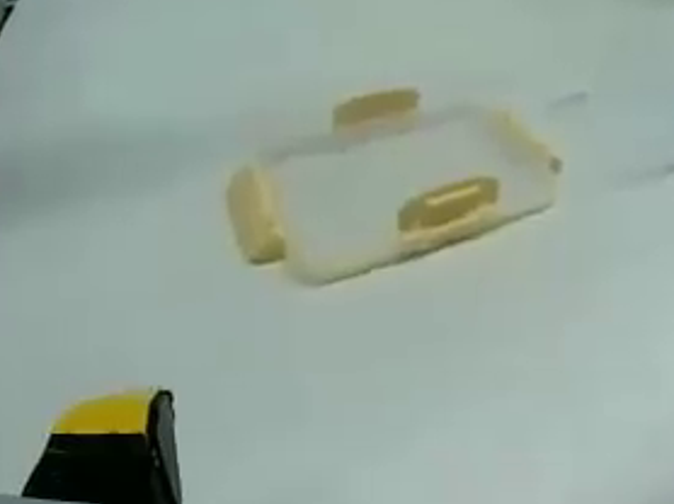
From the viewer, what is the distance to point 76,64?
16.44 inches

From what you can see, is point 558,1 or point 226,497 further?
point 558,1

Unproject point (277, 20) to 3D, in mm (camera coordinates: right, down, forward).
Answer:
(-67, -222, 469)

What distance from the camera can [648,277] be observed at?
0.845 ft

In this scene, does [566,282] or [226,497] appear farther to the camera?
[566,282]

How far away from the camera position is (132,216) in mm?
295

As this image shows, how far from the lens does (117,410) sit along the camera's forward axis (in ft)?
0.340

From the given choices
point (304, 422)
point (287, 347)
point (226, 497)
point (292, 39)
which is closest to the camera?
point (226, 497)

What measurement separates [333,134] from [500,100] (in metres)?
0.140

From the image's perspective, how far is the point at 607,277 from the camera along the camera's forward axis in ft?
0.852

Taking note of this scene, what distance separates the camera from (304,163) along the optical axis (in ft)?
1.067

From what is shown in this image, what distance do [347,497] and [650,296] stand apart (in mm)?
193

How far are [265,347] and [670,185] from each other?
0.292 meters

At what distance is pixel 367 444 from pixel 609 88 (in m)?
0.375

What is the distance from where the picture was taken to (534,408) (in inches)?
8.42

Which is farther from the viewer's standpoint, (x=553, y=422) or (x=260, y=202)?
(x=260, y=202)

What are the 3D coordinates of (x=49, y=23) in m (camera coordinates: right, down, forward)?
(-0.348, -0.232, 0.485)

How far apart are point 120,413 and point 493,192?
0.226 metres

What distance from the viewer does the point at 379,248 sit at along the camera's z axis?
0.915ft

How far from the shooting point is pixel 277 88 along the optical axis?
0.385 m

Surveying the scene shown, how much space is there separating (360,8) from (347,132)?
0.731ft

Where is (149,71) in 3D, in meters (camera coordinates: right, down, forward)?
(-0.169, -0.144, 0.406)

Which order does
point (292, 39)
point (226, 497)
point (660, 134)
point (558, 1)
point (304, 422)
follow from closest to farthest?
1. point (226, 497)
2. point (304, 422)
3. point (660, 134)
4. point (292, 39)
5. point (558, 1)
